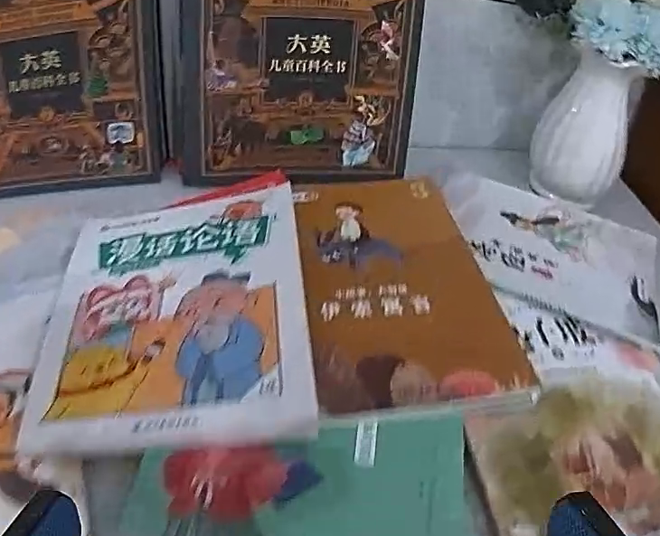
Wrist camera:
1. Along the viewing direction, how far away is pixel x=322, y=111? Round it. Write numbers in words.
Forty-six centimetres.
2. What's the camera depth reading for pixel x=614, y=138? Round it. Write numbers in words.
Forty-five centimetres.
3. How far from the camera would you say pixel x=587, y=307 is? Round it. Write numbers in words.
Thirty-eight centimetres.
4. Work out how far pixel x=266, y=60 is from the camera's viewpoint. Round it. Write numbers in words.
Forty-three centimetres.
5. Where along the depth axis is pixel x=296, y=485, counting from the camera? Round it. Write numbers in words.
Twenty-six centimetres.
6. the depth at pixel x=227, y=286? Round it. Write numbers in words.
Thirty-four centimetres.
